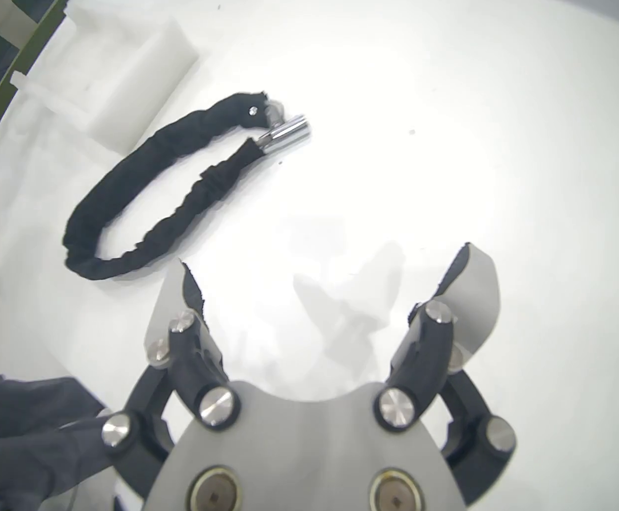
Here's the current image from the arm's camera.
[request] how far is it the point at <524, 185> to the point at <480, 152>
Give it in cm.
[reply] Around 5 cm.
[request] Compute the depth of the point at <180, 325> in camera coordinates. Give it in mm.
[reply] Around 81 mm.
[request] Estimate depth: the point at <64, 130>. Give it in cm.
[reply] Around 30 cm.
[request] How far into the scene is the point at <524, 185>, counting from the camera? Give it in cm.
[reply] Around 19 cm.
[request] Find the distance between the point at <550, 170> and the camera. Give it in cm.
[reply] Around 19 cm.
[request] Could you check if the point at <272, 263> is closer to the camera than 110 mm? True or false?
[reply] False.
